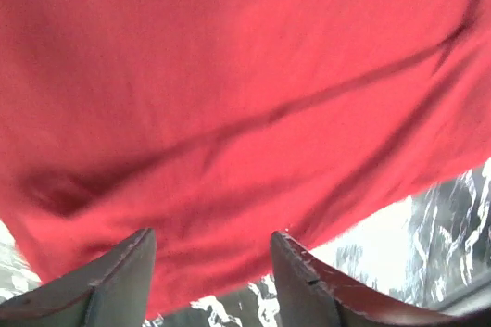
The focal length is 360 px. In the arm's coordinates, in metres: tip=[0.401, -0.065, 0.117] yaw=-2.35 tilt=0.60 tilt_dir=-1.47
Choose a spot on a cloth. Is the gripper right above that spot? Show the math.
Cloth: pixel (218, 106)
Where the gripper would land: (151, 162)
Error right in the image ≈ 0.045 m
Error up in the image ≈ 0.033 m
Image right, in the arm's axes = (cos(yaw), sin(yaw)) = (cos(-2.35), sin(-2.35)) = (-0.703, -0.711)
Image up, in the arm's axes = (-sin(yaw), cos(yaw)) = (0.711, -0.703)
Move = error right × image right + error up × image up = 0.045 × (-0.703, -0.711) + 0.033 × (0.711, -0.703) = (-0.008, -0.055) m
Goal = tip + move = (0.401, -0.065) + (-0.008, -0.055) = (0.393, -0.120) m
Length of the move = √((-0.008)² + (-0.055)²) = 0.056 m
Lined up (within 0.02 m)? 0.056 ≥ 0.02, so no
